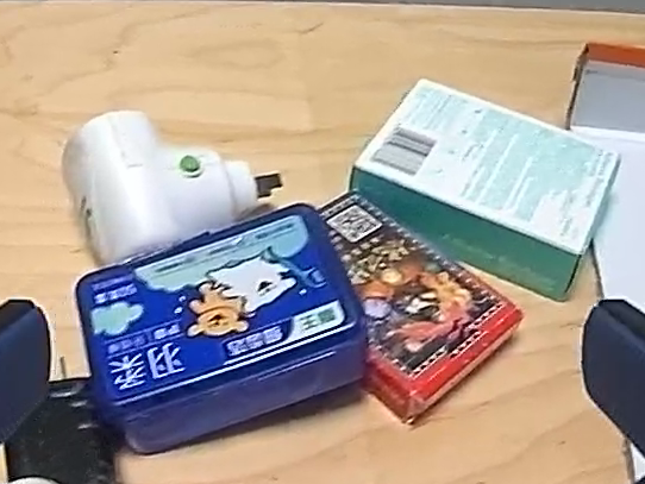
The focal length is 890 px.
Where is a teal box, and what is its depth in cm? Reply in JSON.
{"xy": [484, 186], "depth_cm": 30.2}
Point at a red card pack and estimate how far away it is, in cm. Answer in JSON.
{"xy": [431, 322], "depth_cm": 26.5}
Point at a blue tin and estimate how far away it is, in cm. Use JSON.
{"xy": [219, 338], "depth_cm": 23.3}
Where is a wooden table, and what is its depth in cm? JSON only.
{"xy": [205, 70], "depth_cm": 38.9}
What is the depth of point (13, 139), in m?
0.342
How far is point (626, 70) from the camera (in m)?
0.349
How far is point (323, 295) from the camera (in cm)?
23.9
